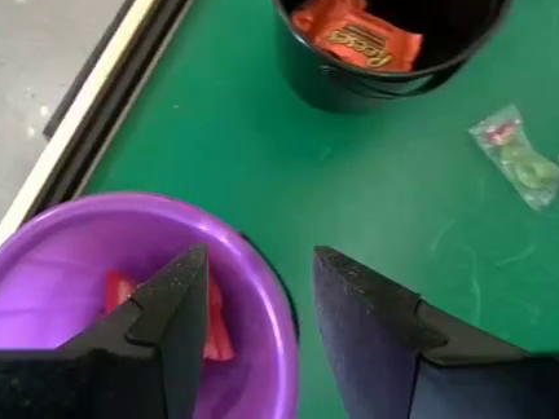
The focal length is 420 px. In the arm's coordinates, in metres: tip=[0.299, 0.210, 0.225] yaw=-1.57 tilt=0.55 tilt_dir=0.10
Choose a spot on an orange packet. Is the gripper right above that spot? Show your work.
Orange packet: at (356, 36)
Where the gripper would land: (257, 269)
Gap right in the picture ≈ 0.077 m
Gap up in the picture ≈ 0.170 m
Picture right, in the arm's axes = (cos(yaw), sin(yaw)) = (cos(-1.57), sin(-1.57)) = (0.001, -1.000)
Picture up, in the arm's axes = (-sin(yaw), cos(yaw)) = (1.000, 0.001)
Move = gap right × picture right + gap up × picture up = 0.077 × (0.001, -1.000) + 0.170 × (1.000, 0.001) = (0.170, -0.077) m
Target = tip + move = (0.299, 0.210) + (0.170, -0.077) = (0.469, 0.133) m
Distance to move = √(0.170² + (-0.077)²) = 0.187 m
Lined up (within 0.02 m)? 0.187 ≥ 0.02, so no
